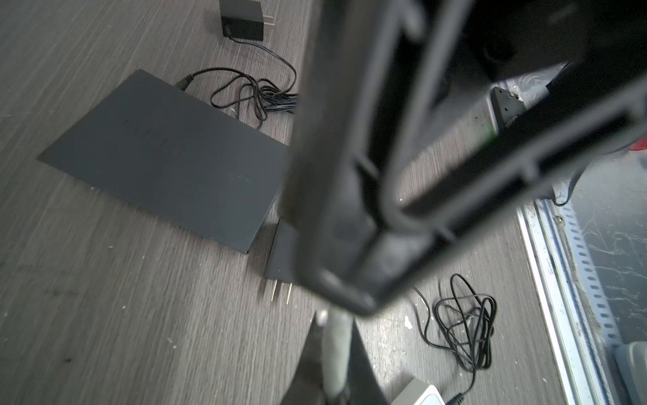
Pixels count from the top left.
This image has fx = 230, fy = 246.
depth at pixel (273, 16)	32.2 cm
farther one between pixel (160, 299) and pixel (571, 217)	Pixel (571, 217)
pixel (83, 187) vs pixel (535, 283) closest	Pixel (83, 187)
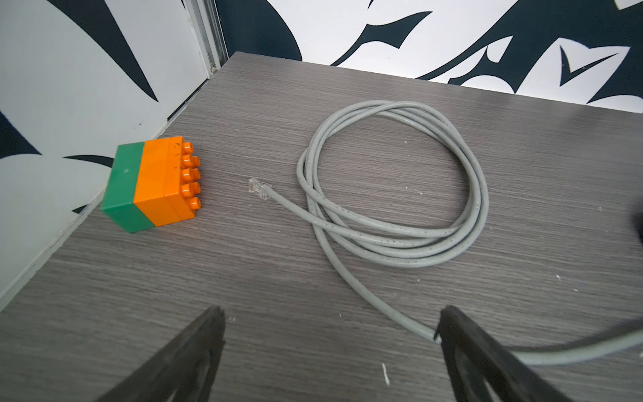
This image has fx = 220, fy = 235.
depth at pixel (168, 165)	18.5 cm
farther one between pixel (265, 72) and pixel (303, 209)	Pixel (265, 72)
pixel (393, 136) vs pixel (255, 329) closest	Pixel (255, 329)
